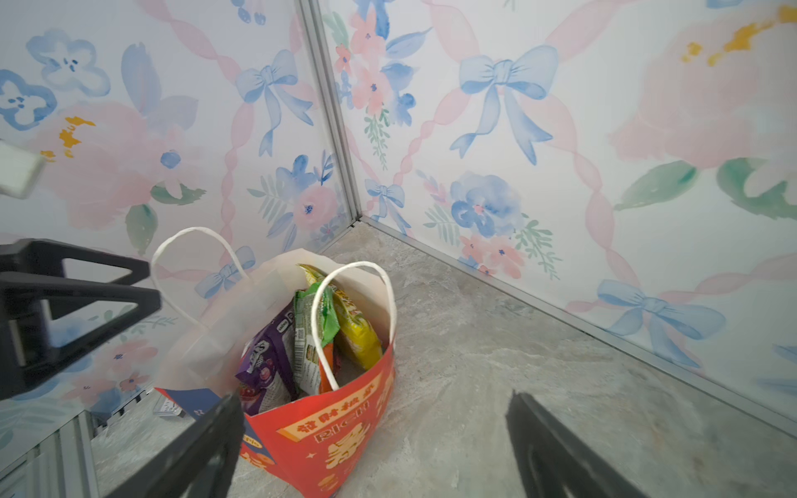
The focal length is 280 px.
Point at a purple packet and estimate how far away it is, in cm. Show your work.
Location: (264, 374)
Opposite edges: (241, 360), (293, 358)
Size in the image = √((293 − 241)² + (360 − 358)²) = 52 px
Physical size ≈ 6.5 cm
Depth = focal length × physical size / size in the image = 280 × 6.5 / 52 = 35.0 cm
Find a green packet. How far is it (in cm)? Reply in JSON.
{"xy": [303, 303], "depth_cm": 35.9}
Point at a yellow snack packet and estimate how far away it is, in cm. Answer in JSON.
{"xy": [358, 341], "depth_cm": 30.2}
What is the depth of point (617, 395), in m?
0.426
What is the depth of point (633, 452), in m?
0.377
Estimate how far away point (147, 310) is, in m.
0.213
